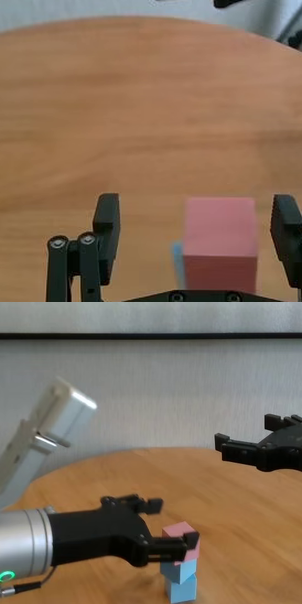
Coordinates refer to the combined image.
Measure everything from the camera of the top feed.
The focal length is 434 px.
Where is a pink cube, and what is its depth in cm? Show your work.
Location: (220, 239)
Edges: (182, 245), (257, 245)
Span in the image = 257 − 182 = 75 px
True span ≈ 3.0 cm
Distance from the camera = focal length × true span ÷ span in the image = 434 × 3.0 ÷ 75 = 17.4 cm
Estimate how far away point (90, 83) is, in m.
0.44
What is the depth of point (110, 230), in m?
0.15
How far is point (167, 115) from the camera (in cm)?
38.4
